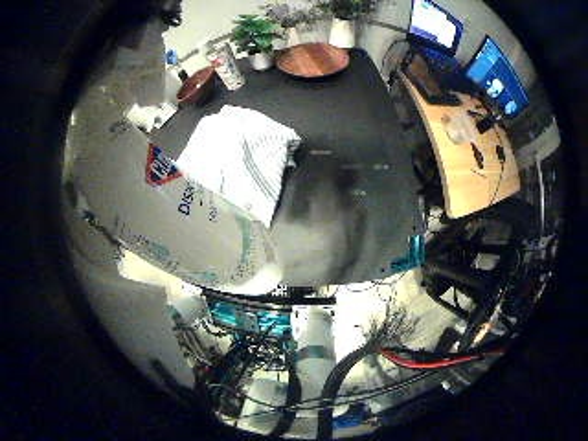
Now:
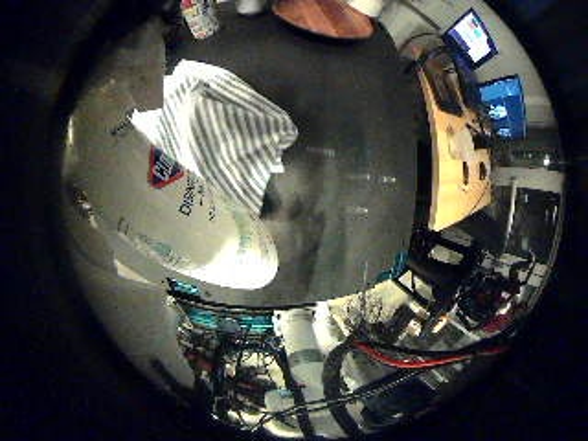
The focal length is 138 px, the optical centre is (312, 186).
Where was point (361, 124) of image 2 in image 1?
[349, 130]
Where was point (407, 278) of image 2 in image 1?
[449, 294]
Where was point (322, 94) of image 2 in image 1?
[318, 116]
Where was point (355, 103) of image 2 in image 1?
[343, 117]
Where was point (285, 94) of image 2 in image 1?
[294, 121]
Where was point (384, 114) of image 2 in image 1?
[370, 120]
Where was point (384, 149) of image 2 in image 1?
[373, 145]
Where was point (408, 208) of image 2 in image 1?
[411, 192]
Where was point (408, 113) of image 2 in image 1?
[393, 113]
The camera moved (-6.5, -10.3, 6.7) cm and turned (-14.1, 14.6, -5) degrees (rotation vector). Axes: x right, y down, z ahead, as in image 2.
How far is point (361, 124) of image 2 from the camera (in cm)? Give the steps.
Match in image 1: (349, 130)
Lens distortion: too large to triangulate
Estimated depth ≈ 24.9 cm
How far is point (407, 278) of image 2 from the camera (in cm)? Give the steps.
Match in image 1: (449, 294)
Lens distortion: too large to triangulate
Estimated depth ≈ 132.0 cm
